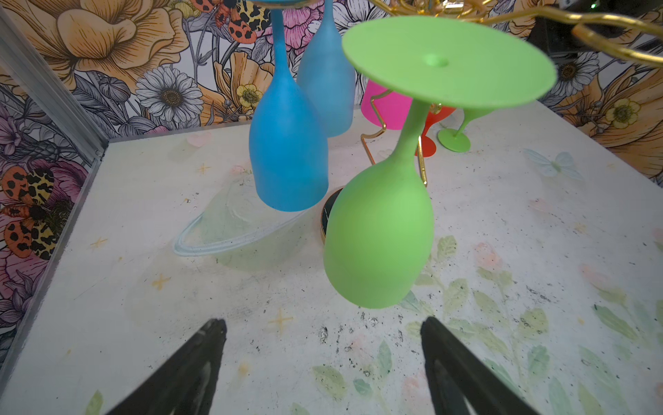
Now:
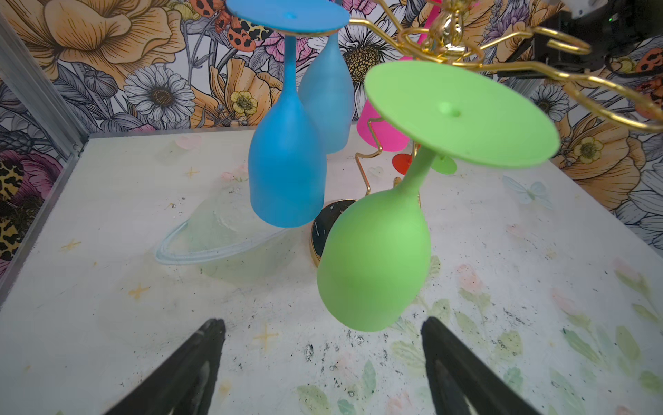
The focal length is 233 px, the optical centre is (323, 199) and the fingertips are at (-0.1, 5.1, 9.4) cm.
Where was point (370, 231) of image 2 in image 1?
[367, 203]
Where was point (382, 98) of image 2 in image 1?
[361, 57]
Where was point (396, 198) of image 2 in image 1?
[391, 167]
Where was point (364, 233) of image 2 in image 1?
[361, 206]
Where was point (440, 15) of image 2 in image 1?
out of view
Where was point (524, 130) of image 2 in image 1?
[519, 72]
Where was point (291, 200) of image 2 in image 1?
[293, 183]
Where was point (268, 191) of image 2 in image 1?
[269, 176]
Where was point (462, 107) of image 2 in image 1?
[450, 57]
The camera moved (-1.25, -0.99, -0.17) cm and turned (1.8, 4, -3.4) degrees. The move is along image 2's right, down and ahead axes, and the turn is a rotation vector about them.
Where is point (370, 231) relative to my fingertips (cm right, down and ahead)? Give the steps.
Match in image 1: (367, 203)
Lens distortion: small
Corrected for the turn = (367, 203) rotated by (-1.8, -4, 3.4) degrees = (350, 212)
Disparity in x = 350 - 370 = -20 px
Pixels from centre = 350 - 323 = 27 px
Depth = (focal length · move right - pixels from centre · move ahead) / disparity = (233 · (-1.25) - 27 · (-0.17)) / (-20) = (-291.25 - (-4.59)) / (-20) = -286.66 / (-20) = 14.3 cm
Right of the camera ≈ 2.9 cm
Down from the camera ≈ 1.8 cm
From the fingertips = (right, down, depth) - fingertips = (2.9, 1.8, 14.3) - (-0.1, 5.1, 9.4) = (3.0, -3.3, 4.9) cm
Between the fingers? no
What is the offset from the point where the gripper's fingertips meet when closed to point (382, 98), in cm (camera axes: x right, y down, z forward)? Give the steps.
Match in image 1: (361, 57)
Lens distortion: small
Corrected for the turn = (361, 57) rotated by (-1.8, -4, 3.4) degrees = (352, 70)
Disparity in x = 352 - 382 = -30 px
Pixels from centre = 352 - 323 = 29 px
Depth = (focal length · move right - pixels from centre · move ahead) / disparity = (233 · (-1.25) - 29 · (-0.17)) / (-30) = (-291.25 - (-4.93)) / (-30) = -286.32 / (-30) = 9.5 cm
Right of the camera ≈ 2.4 cm
Down from the camera ≈ -3.9 cm
From the fingertips = (right, down, depth) - fingertips = (2.4, -3.9, 9.5) - (-0.1, 5.1, 9.4) = (2.5, -9.0, 0.1) cm
Between the fingers? no
